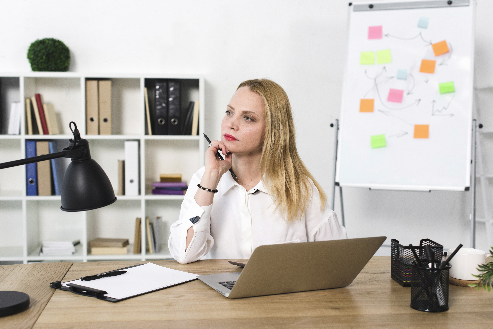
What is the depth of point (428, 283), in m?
1.500
